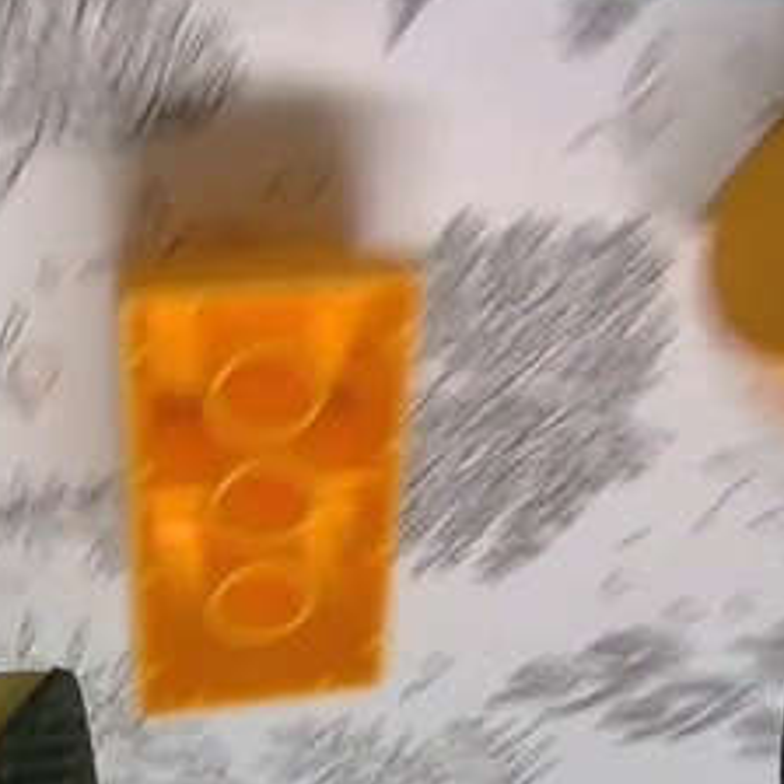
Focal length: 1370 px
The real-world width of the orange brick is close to 31 millimetres.
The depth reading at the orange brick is 157 millimetres.
